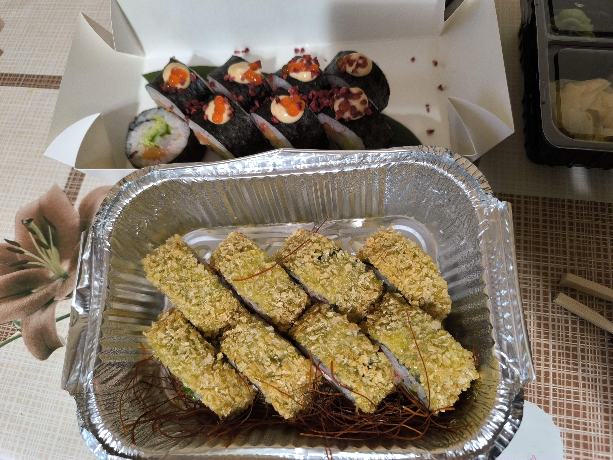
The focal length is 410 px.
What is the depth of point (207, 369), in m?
0.20
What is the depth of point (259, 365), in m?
0.20
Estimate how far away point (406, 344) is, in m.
0.19
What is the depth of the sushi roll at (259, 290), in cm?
22.2
